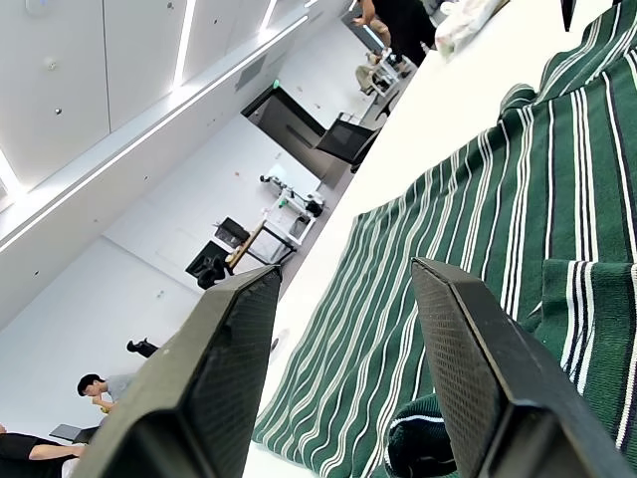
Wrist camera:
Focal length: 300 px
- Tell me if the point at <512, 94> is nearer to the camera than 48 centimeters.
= yep
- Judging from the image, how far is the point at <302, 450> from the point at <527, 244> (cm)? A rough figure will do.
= 24
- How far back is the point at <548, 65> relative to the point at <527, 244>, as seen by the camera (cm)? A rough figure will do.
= 11
